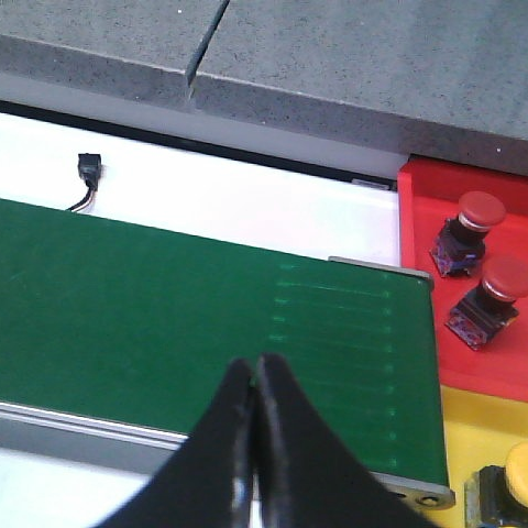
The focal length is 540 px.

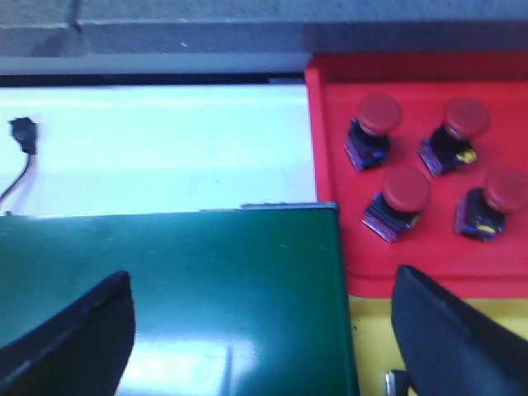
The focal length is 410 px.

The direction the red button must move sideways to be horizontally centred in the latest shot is left.
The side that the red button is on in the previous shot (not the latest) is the right.
